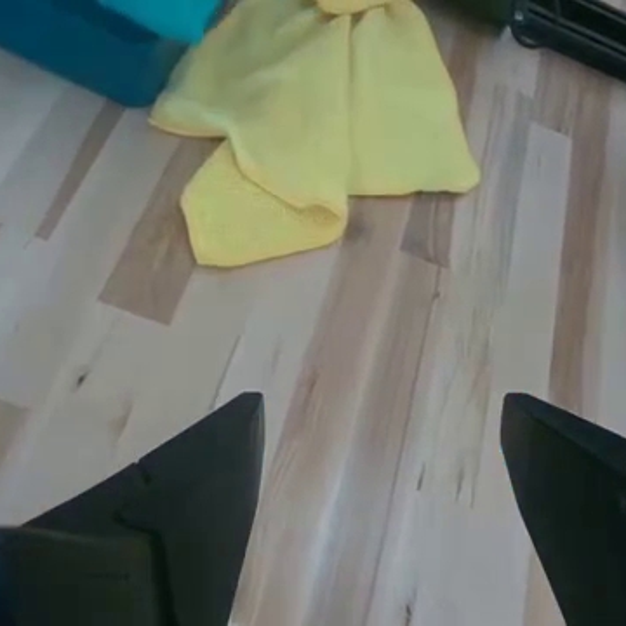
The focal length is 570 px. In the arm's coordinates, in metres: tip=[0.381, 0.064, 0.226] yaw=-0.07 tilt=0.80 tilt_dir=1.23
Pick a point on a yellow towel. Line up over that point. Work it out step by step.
Yellow towel: pixel (312, 80)
Where the gripper would land: (237, 511)
Gap right in the image ≈ 0.034 m
Gap up in the image ≈ 0.316 m
Image right, in the arm's axes = (cos(yaw), sin(yaw)) = (cos(-0.07), sin(-0.07)) = (0.998, -0.070)
Image up, in the arm's axes = (-sin(yaw), cos(yaw)) = (0.070, 0.998)
Move = gap right × image right + gap up × image up = 0.034 × (0.998, -0.070) + 0.316 × (0.070, 0.998) = (0.056, 0.313) m
Target = tip + move = (0.381, 0.064) + (0.056, 0.313) = (0.437, 0.377) m
Distance to move = √(0.056² + 0.313²) = 0.318 m
Lined up already (within 0.02 m)? 0.318 ≥ 0.02, so no
